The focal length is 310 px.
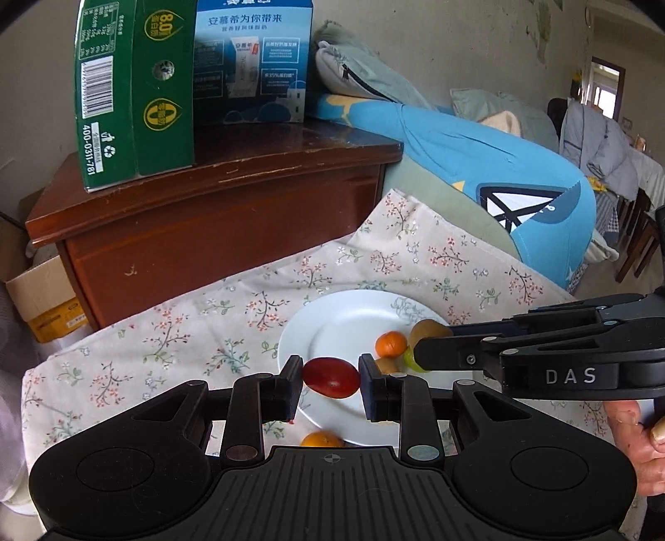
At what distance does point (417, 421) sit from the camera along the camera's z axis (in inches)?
2.95

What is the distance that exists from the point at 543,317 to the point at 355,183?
34.1cm

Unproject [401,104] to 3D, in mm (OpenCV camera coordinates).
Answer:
(110, -297, 433)

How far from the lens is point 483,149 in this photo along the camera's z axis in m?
0.335

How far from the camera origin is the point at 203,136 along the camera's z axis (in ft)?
1.285

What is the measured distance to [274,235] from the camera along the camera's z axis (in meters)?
0.397

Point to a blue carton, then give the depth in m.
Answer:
(253,62), 0.423 m

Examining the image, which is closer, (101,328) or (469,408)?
(469,408)

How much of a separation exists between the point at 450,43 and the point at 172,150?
1.143 m

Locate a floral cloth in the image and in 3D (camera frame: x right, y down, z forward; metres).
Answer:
(207, 333), at (-0.141, 0.051, 0.326)

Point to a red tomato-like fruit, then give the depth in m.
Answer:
(331, 376), 0.143 m

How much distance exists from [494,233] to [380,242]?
182mm

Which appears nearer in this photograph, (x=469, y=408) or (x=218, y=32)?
(x=469, y=408)

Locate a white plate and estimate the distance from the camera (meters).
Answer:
[332,320], 0.354 meters

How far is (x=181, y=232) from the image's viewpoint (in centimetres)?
30.6

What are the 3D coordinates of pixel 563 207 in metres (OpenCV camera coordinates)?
(0.266, -0.092, 0.279)

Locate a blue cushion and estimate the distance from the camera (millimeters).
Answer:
(477, 158), 346 millimeters

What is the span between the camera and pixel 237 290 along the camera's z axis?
14.57 inches

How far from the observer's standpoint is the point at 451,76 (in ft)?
2.959

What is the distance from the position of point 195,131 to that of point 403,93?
365 mm

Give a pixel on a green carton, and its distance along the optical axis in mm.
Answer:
[133, 91], 186 mm

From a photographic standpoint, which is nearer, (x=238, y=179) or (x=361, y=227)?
(x=238, y=179)

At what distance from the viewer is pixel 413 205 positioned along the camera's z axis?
1.427 feet
